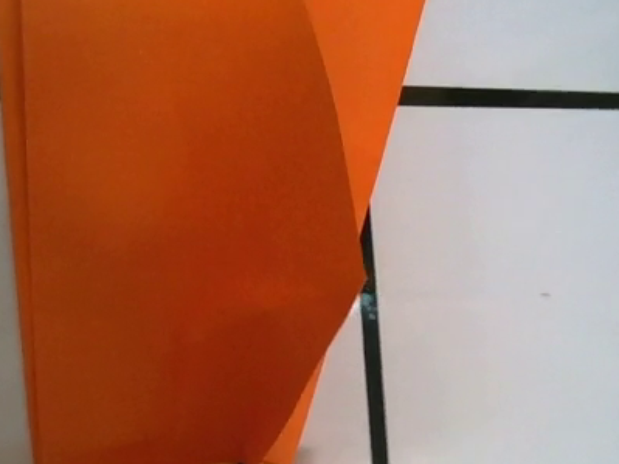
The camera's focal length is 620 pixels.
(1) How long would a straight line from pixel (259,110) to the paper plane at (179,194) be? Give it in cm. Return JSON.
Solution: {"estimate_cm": 2.1}
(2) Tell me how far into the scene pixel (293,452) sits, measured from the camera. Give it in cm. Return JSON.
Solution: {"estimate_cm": 11.0}
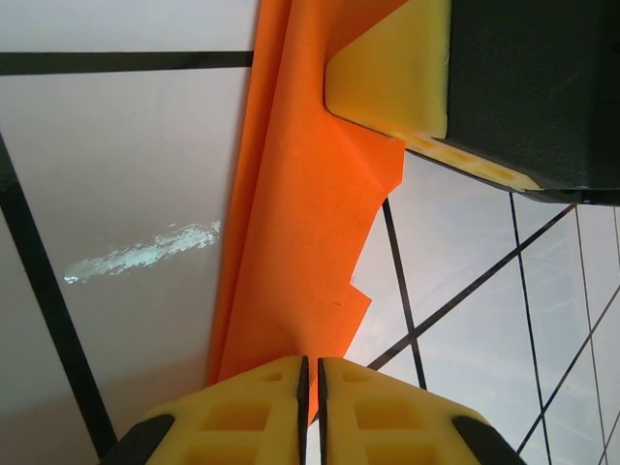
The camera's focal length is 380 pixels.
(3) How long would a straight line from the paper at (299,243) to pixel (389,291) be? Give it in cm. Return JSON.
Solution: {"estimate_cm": 4.6}
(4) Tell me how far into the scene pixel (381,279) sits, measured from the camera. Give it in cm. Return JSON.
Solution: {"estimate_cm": 13.1}
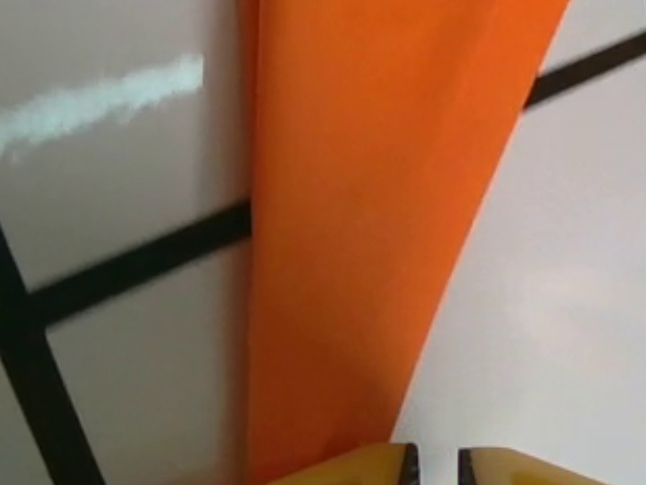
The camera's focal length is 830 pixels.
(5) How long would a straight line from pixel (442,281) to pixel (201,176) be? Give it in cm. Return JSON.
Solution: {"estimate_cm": 3.5}
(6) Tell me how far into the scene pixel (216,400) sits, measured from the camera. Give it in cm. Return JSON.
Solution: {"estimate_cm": 8.7}
